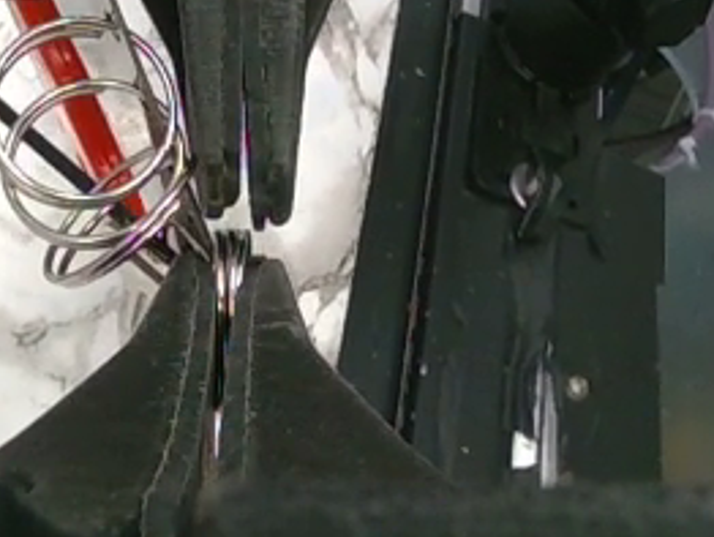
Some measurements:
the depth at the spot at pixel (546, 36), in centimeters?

53.7 centimeters

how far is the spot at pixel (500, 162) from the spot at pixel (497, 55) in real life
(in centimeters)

6.5 centimeters

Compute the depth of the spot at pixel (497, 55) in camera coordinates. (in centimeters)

55.7 centimeters

